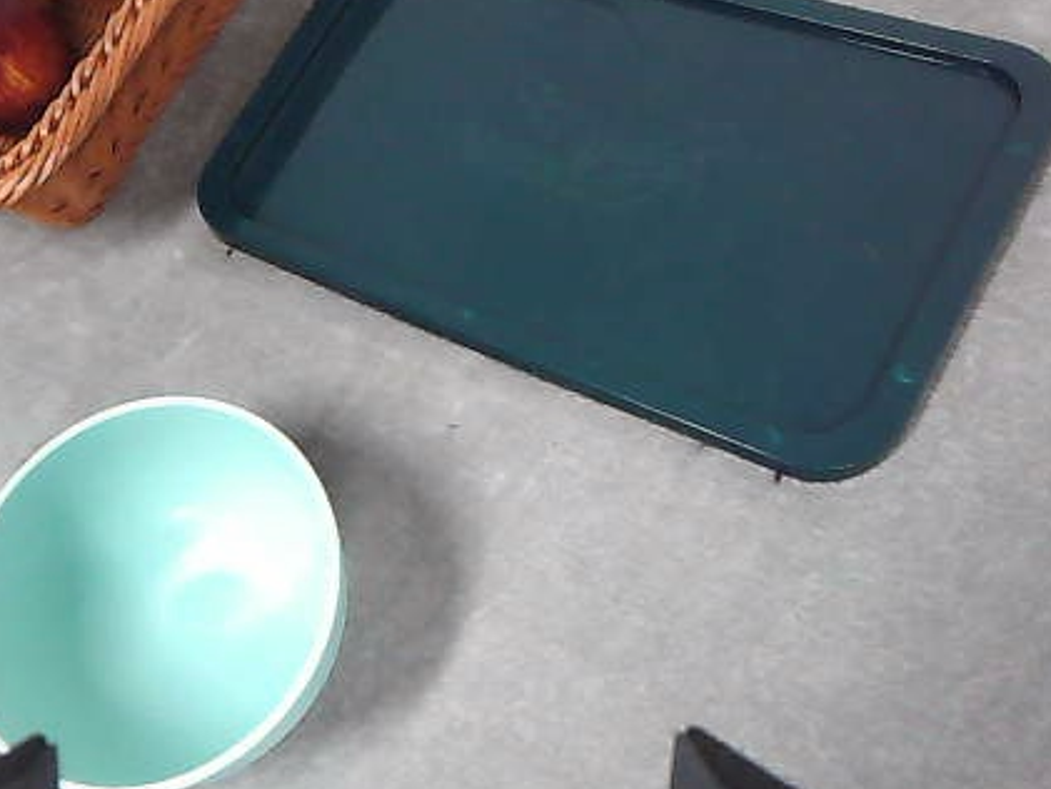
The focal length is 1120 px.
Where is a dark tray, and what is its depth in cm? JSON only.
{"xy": [645, 181], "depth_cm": 38.8}
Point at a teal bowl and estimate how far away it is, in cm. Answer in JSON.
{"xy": [151, 595], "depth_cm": 38.2}
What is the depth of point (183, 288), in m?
0.432
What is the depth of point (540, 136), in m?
0.408
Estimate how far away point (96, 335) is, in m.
0.436
